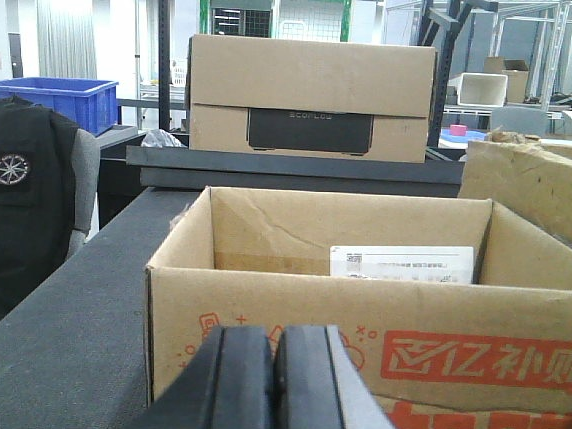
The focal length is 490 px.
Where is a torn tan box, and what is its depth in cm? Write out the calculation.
Pixel: (268, 95)
Edges: (189, 92), (429, 105)
Apparent size = √((429 − 189)² + (105 − 92)²) = 240 px
Actual size ≈ 47.3 cm
Distance = focal length × actual size / apparent size = 490 × 47.3 / 240 = 96.6 cm
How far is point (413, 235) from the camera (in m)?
0.371
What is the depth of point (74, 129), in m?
1.109
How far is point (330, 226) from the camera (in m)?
0.371
